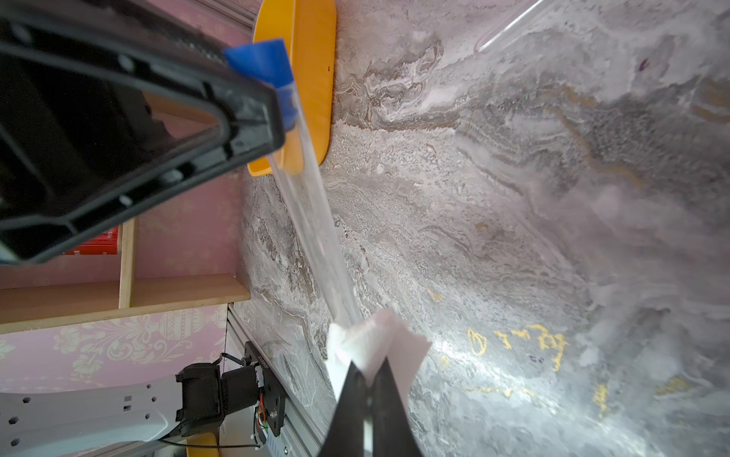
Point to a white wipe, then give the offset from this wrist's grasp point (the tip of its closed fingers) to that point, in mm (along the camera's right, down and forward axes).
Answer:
(375, 340), offset (3, -15, -10)

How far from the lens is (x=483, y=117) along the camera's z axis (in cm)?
18.3

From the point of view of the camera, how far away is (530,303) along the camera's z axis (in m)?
0.156

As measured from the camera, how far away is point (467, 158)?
19.2 cm

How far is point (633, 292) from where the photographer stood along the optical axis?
123 mm

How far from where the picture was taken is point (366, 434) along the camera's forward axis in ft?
0.224

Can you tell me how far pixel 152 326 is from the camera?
629 millimetres

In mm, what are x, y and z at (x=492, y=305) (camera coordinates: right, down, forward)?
(86, 51, 173)

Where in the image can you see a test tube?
(316, 221)

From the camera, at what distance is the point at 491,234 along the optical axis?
17.6 cm

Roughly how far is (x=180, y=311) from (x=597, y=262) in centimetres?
82.4

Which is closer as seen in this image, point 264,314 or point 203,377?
point 203,377

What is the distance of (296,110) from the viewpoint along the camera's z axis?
7.7cm

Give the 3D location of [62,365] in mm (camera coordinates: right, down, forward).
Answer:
(-637, 278, 539)

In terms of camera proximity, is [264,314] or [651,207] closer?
[651,207]

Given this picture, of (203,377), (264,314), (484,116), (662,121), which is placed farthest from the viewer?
(264,314)

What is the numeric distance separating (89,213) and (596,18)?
23.4 cm

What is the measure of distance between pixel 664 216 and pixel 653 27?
84mm

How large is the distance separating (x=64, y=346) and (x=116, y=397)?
38.5 cm
